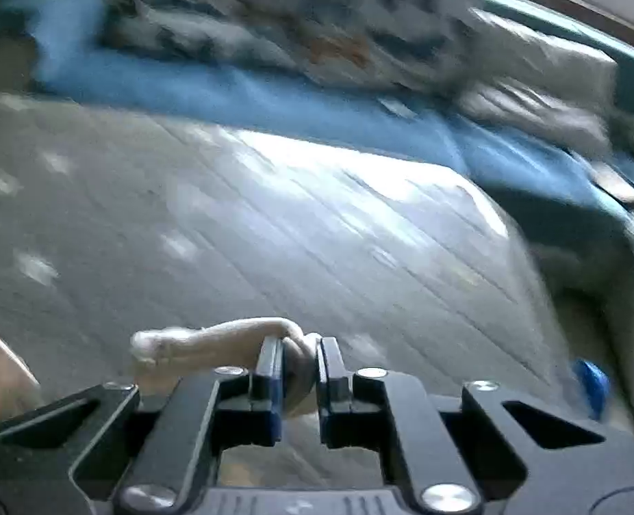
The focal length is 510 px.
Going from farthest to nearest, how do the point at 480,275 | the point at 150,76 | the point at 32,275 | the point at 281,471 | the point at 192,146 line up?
the point at 150,76 > the point at 192,146 > the point at 480,275 > the point at 32,275 > the point at 281,471

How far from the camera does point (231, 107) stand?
1.19 metres

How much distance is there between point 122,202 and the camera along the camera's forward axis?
0.35m

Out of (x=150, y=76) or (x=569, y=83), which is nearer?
(x=150, y=76)

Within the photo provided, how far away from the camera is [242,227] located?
358 mm

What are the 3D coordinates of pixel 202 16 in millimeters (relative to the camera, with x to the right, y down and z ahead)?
(-352, -741, 1414)

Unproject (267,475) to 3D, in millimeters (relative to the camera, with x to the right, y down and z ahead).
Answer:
(-23, 104, 224)

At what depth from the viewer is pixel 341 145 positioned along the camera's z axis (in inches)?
45.61

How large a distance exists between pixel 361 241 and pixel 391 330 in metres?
0.09

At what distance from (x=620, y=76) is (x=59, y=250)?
6.541 ft

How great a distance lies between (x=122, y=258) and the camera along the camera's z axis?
1.013 ft

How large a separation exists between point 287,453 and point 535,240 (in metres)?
1.23

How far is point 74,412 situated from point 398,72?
1.60 m

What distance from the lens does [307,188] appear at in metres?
0.41

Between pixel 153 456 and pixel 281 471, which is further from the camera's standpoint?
pixel 281 471

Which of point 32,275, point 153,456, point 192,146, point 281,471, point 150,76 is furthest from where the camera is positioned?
point 150,76

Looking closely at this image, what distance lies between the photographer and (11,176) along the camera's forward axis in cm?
34.2

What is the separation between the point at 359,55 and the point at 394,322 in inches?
52.89

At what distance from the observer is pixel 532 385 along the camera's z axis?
0.987 ft

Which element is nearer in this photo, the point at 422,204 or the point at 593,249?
the point at 422,204

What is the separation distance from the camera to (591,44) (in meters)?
1.59

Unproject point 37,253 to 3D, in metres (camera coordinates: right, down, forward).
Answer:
(-0.180, -0.001, 0.293)

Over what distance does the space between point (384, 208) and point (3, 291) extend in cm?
29.4
